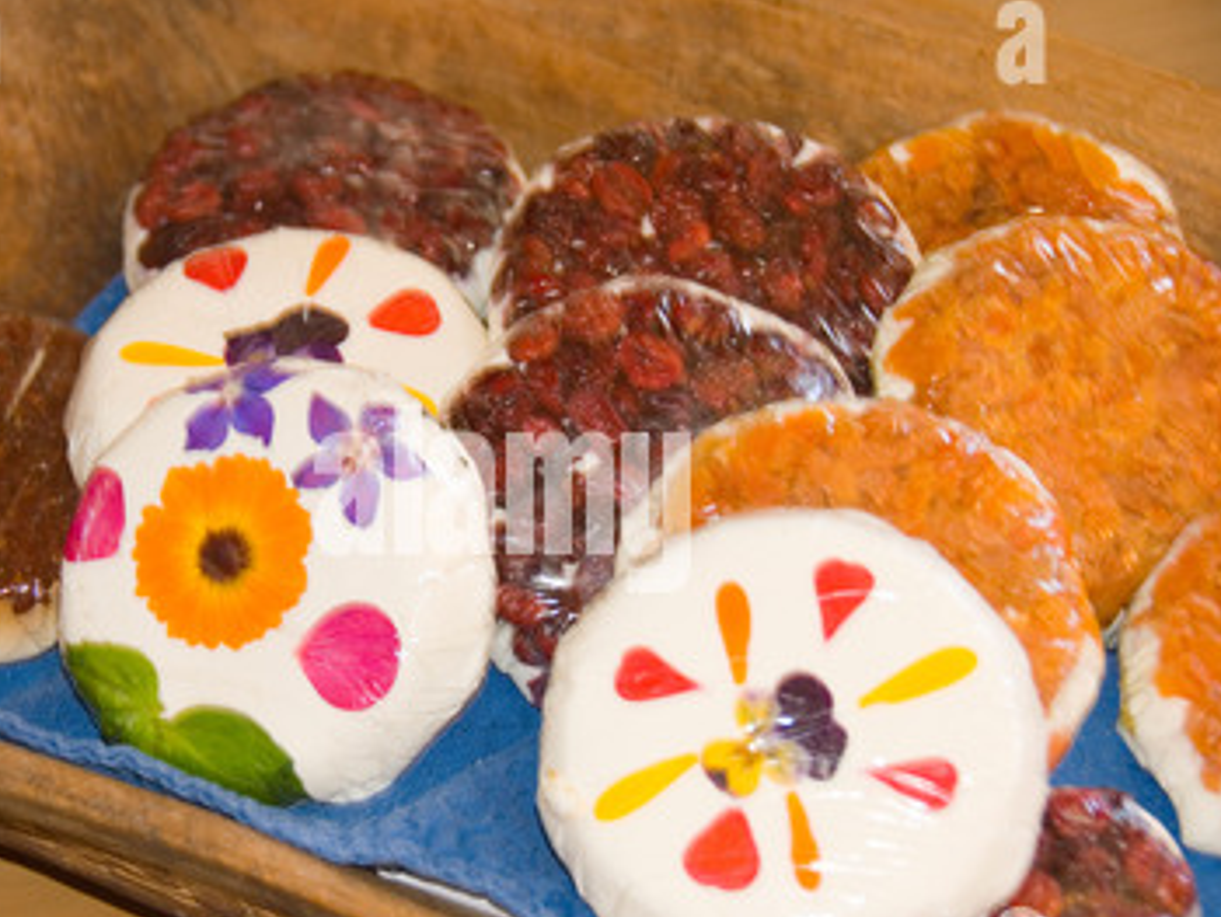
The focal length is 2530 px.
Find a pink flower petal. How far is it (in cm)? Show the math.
Location: (350, 657)
Opposite edges: (340, 709), (364, 604)
Size in pixels = sqrt((364 - 340)^2 + (709 - 604)^2) = 108 px
True size ≈ 2.6 cm
Depth = focal length * true size / size in pixels = 2530 * 2.6 / 108 = 60.9 cm
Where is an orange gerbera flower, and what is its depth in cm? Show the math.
Location: (221, 552)
Opposite edges: (190, 643), (256, 461)
Size in pixels = sqrt((256 - 190)^2 + (643 - 461)^2) = 194 px
True size ≈ 4.7 cm
Depth = focal length * true size / size in pixels = 2530 * 4.7 / 194 = 61.3 cm
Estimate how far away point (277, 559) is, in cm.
61.0
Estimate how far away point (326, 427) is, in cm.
61.3
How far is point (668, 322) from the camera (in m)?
0.630
